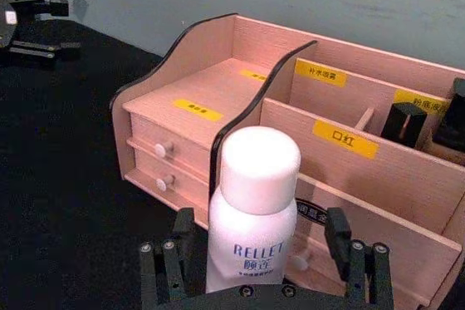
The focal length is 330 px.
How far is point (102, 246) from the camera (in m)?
0.26
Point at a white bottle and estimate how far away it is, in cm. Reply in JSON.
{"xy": [253, 209], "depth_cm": 14.0}
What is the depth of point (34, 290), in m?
0.23
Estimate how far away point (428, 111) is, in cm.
26.3
